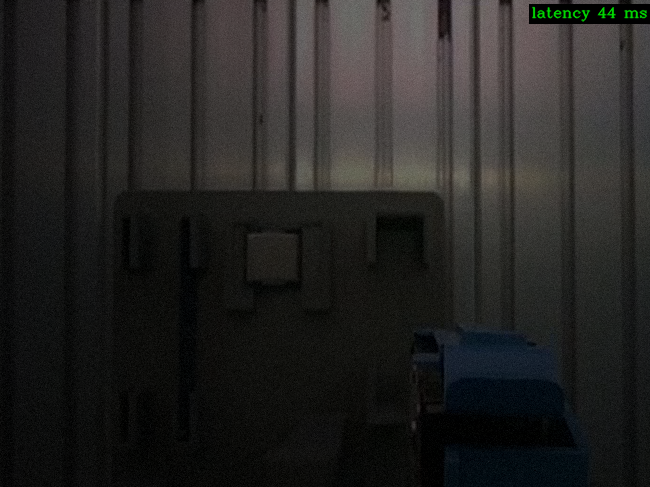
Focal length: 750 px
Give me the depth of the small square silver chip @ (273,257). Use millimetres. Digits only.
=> 473
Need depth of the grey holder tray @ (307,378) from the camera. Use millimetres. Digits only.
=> 475
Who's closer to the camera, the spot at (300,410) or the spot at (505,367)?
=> spot at (505,367)
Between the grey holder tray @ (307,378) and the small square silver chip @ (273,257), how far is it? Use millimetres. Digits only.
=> 79
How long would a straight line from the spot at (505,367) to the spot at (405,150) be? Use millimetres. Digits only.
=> 384
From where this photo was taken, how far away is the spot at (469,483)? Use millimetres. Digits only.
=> 103
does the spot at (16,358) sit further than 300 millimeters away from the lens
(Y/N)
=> Y
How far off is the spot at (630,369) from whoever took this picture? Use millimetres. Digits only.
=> 466
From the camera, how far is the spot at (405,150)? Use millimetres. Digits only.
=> 489
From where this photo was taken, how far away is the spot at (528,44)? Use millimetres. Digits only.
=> 486
